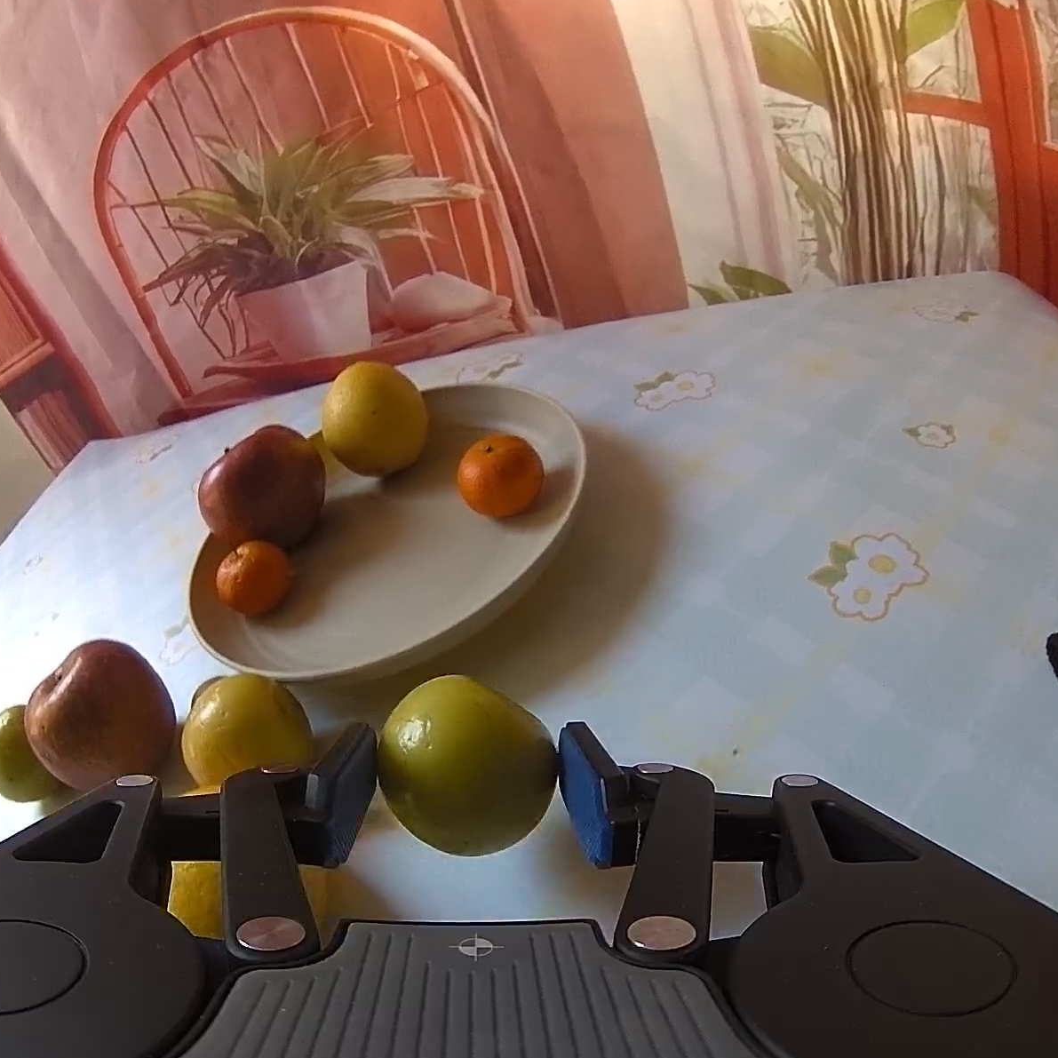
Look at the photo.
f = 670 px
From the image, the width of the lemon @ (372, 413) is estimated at 5.4 cm.
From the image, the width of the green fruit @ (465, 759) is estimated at 4.0 cm.
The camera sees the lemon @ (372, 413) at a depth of 31.4 cm.
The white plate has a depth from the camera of 29.1 cm.
